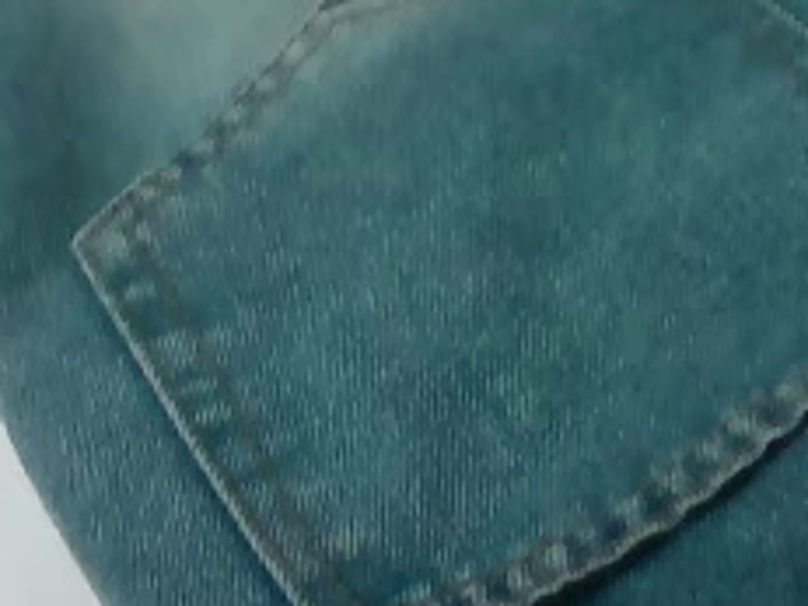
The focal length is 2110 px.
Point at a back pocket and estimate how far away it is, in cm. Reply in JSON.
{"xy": [536, 243], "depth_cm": 33.1}
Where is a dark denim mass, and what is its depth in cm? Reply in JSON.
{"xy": [757, 68], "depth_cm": 34.6}
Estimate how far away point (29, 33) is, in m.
0.40
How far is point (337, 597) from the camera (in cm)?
29.0
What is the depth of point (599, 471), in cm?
29.4
